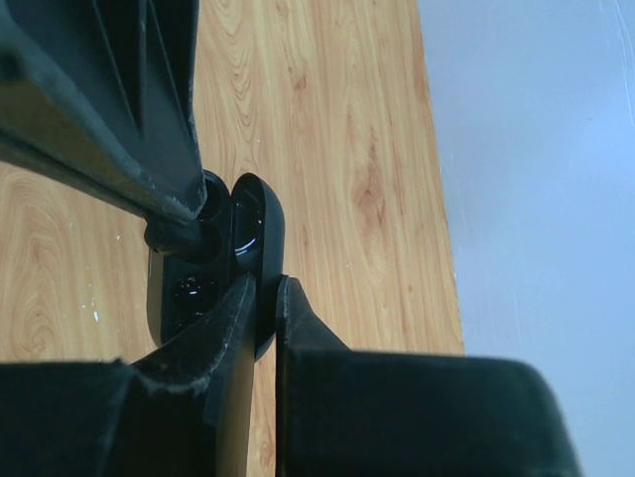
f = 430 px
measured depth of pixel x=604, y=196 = 49.5 centimetres.
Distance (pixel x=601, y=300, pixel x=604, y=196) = 11.7 centimetres.
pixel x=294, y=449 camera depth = 3.0 centimetres.
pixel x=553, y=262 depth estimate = 54.3 centimetres.
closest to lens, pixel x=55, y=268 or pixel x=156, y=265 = Pixel x=156, y=265.
